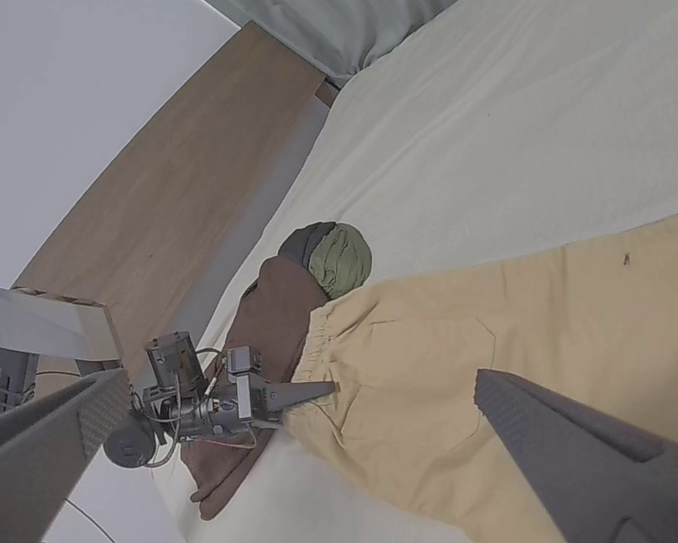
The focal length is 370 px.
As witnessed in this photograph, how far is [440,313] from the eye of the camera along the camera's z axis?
370mm

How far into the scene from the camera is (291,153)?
1.249m

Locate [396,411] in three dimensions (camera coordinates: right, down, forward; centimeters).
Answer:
(5.4, 13.1, 35.0)

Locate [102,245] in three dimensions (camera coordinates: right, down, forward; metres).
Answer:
(-0.633, -0.048, 0.892)

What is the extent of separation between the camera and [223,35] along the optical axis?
121.7 cm

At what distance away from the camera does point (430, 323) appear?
38.0 cm

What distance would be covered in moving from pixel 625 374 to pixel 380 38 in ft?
4.290

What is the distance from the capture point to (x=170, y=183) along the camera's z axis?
3.319ft

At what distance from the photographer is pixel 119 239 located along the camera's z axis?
0.915 m

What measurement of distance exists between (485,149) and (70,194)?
1035 mm

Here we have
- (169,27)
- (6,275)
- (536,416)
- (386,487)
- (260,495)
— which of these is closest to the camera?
(536,416)

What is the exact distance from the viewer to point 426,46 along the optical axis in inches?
36.29

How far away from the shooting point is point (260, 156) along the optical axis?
1.185 meters

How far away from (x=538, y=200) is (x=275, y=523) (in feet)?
1.528

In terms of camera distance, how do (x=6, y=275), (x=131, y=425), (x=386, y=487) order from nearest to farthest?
1. (x=386, y=487)
2. (x=131, y=425)
3. (x=6, y=275)

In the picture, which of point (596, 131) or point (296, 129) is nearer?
point (596, 131)

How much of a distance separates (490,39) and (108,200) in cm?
104.0

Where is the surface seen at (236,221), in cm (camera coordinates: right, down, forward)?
(-31.3, -14.7, 110.8)

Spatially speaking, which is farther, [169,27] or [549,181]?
[169,27]

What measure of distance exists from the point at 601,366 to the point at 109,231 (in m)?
1.057

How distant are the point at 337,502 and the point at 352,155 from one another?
726 mm

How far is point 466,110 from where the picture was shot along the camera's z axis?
584mm

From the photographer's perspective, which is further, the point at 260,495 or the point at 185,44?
the point at 185,44
